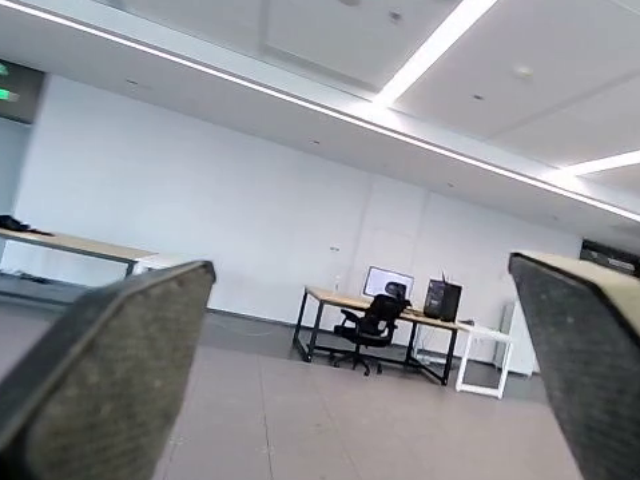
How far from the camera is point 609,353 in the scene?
68mm

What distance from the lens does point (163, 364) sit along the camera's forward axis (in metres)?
0.074

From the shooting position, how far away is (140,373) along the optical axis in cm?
6.8

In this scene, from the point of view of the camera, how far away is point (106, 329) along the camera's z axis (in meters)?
0.062

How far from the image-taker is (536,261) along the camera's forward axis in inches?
3.44

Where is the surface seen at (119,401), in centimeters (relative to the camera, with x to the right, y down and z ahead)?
(-3.1, 2.5, 6.2)

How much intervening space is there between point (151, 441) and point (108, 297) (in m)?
0.026

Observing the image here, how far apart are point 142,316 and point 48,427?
0.89 inches

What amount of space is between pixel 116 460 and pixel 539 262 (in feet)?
0.285

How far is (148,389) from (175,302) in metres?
0.018

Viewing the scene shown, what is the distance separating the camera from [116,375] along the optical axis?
0.204 feet

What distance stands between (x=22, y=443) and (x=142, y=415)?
0.073ft

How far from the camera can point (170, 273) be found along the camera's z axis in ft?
0.269

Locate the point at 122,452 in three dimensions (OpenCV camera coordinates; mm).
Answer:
(-31, 33, 62)

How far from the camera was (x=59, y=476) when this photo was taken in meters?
0.051

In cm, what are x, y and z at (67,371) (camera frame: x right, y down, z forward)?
(-3.4, 1.8, 5.5)

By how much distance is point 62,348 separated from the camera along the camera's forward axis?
5.8 cm
